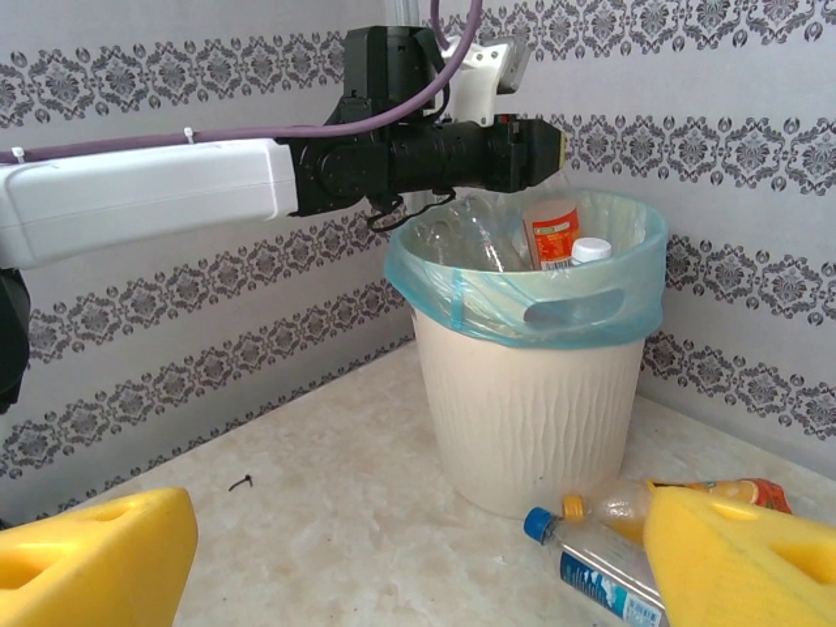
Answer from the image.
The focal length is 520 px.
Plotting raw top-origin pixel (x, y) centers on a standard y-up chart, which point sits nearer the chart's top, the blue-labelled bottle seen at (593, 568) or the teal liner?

the blue-labelled bottle

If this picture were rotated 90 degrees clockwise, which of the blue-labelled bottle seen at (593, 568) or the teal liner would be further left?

the blue-labelled bottle

